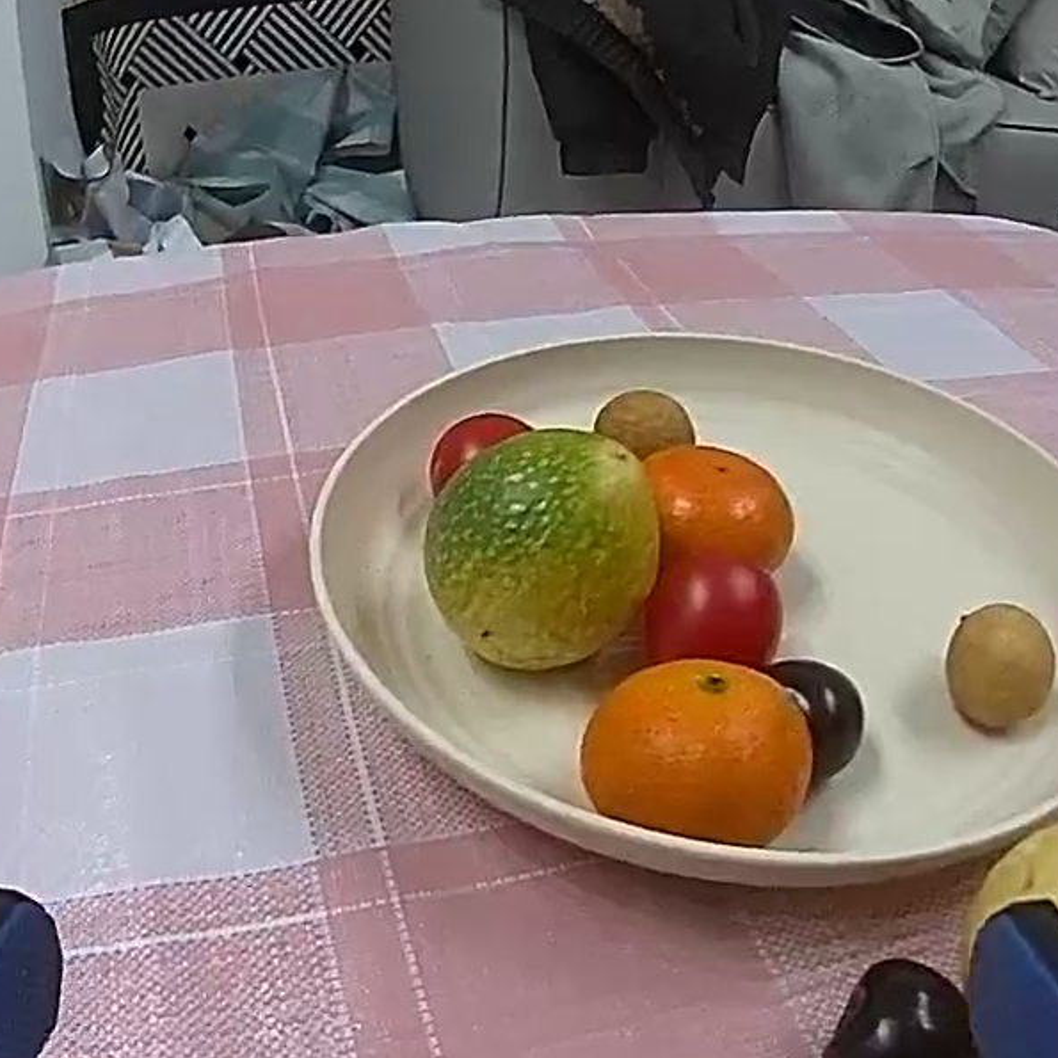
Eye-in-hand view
If the robot picked up the wide cream-coloured round plate @ 1007,520, it would carry it to the large green-and-yellow mottled fruit @ 539,546 by moving it to the left in the frame.
compared to the large green-and-yellow mottled fruit @ 539,546, the small dark purple pointed fruit @ 904,1048 is more to the right in this shot.
In this shot, the vertical image direction of the small dark purple pointed fruit @ 904,1048 with respect to the large green-and-yellow mottled fruit @ 539,546 is down.
the small dark purple pointed fruit @ 904,1048 is the destination; in depth from the camera, the wide cream-coloured round plate @ 1007,520 goes closer
Measured against the small dark purple pointed fruit @ 904,1048, the pink-and-white checked cloth @ 118,715 falls to the left in the image.
Camera depth of the pink-and-white checked cloth @ 118,715 relative to the small dark purple pointed fruit @ 904,1048: farther.
The way the small dark purple pointed fruit @ 904,1048 must go, vertically in the frame, to land at the wide cream-coloured round plate @ 1007,520 is up.
